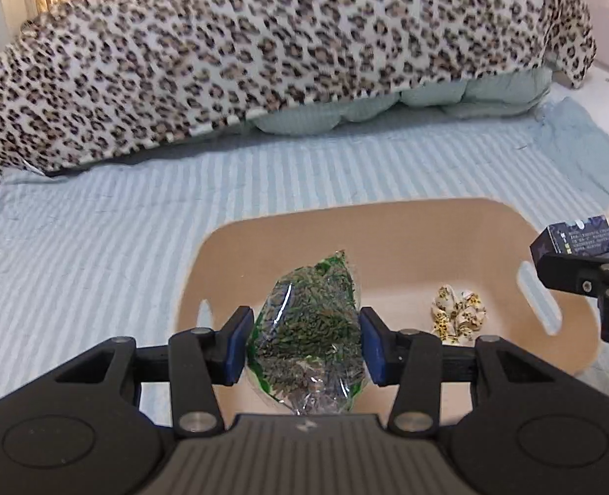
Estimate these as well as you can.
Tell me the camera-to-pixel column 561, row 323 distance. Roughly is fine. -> Somewhere near 24 cm.
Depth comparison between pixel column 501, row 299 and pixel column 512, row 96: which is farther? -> Pixel column 512, row 96 is the farther one.
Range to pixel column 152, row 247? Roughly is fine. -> 46 cm from the camera.
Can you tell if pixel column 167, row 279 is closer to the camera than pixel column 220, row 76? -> Yes
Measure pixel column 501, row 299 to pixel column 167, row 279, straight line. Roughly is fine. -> Estimated: 37 cm.
